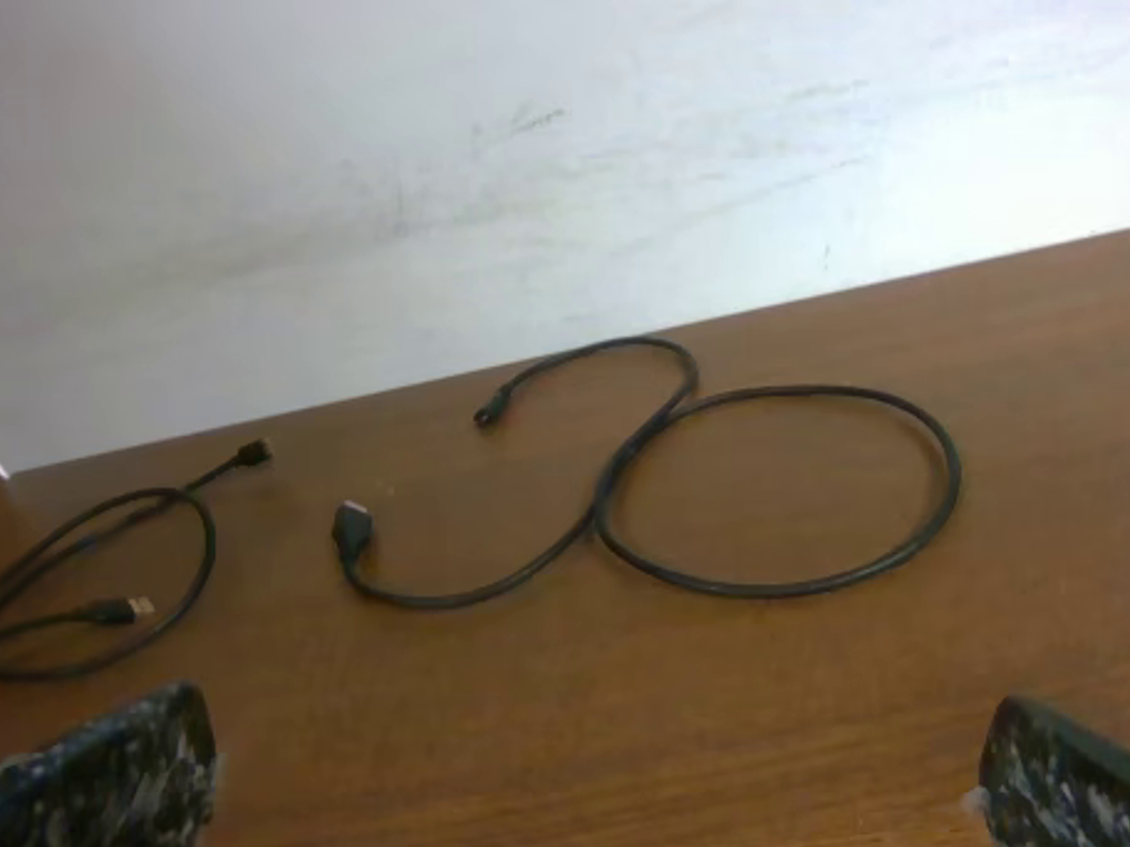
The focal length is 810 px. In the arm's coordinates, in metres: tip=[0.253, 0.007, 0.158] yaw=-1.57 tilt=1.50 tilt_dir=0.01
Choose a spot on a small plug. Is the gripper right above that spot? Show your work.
Small plug: at (350, 528)
Where the gripper would land: below the picture
Offset right in the picture ~ -0.190 m
Offset up in the picture ~ 0.305 m
Picture right, in the arm's axes = (cos(yaw), sin(yaw)) = (cos(-1.57), sin(-1.57)) = (0.001, -1.000)
Picture up, in the arm's axes = (-sin(yaw), cos(yaw)) = (1.000, 0.001)
Move = offset right * picture right + offset up * picture up = -0.190 * (0.001, -1.000) + 0.305 * (1.000, 0.001) = (0.305, 0.190) m
Goal = tip + move = (0.253, 0.007) + (0.305, 0.190) = (0.558, 0.197) m
Distance to move = sqrt(0.305**2 + 0.190**2) = 0.359 m
Lined up (within 0.02 m)? 0.359 >= 0.02, so no
